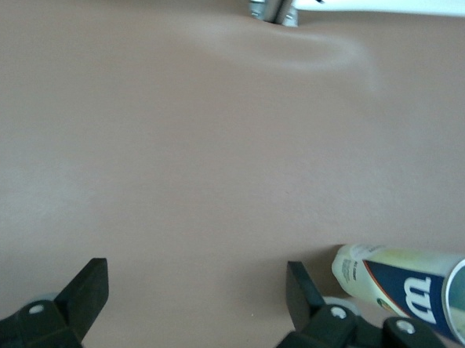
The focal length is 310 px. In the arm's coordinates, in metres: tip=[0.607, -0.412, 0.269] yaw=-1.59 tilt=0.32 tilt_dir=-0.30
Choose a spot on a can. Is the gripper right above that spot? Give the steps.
Can: at (419, 284)
Going straight down, the gripper lands at: (193, 249)
Error right in the picture ≈ 0.199 m
Error up in the picture ≈ -0.025 m
Picture right, in the arm's axes = (cos(yaw), sin(yaw)) = (cos(-1.59), sin(-1.59)) = (-0.019, -1.000)
Picture up, in the arm's axes = (-sin(yaw), cos(yaw)) = (1.000, -0.019)
Move = error right * picture right + error up * picture up = 0.199 * (-0.019, -1.000) + (-0.025) * (1.000, -0.019) = (-0.029, -0.199) m
Goal = tip + move = (0.607, -0.412) + (-0.029, -0.199) = (0.578, -0.611) m
Length of the move = sqrt((-0.029)^2 + (-0.199)^2) = 0.201 m
Lined up (within 0.02 m)? 0.201 >= 0.02, so no
